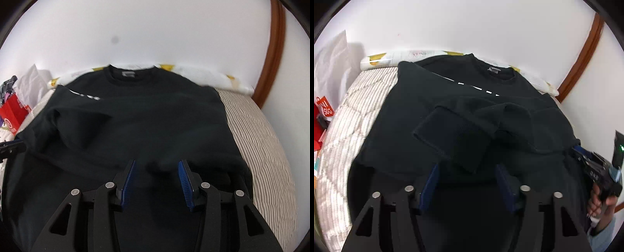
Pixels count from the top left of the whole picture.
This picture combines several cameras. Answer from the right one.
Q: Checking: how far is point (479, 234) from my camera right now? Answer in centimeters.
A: Point (479, 234) is at a depth of 10.5 centimeters.
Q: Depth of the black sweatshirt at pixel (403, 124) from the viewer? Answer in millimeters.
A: The black sweatshirt at pixel (403, 124) lies at roughly 145 millimeters from the camera.
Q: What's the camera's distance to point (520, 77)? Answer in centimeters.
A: In this image, the depth of point (520, 77) is roughly 34.9 centimeters.
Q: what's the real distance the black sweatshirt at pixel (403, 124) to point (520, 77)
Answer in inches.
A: The straight-line distance between the black sweatshirt at pixel (403, 124) and point (520, 77) is 15.1 inches.
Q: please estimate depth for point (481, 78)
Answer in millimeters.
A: The distance from the camera to point (481, 78) is 288 millimeters.
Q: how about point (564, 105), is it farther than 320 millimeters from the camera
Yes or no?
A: Yes.
